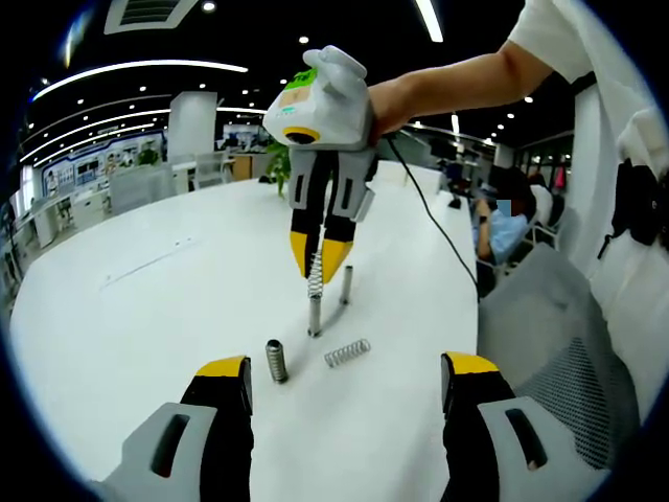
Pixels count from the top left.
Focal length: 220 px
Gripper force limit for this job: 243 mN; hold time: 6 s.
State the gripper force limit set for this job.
The gripper force limit is 243 mN.

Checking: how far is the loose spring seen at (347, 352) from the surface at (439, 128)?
roughly 673.9 cm

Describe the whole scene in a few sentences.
A person's arm holds a white hand-held gripper with yellow-tipped fingers over a white table, with a spring at its tips above an upright metal pin. Another upright pin, a spring lying on its side and a dark upright piece are nearby, and the camera's own gripper fingers show at the bottom. Behind the table is an office with a dark ceiling, strip lights and people sitting at the right.

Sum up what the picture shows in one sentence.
A hand-held gripper with yellow fingertips is holding a spring over a metal pin on a white table in an office.

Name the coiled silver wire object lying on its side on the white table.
A metal spring.

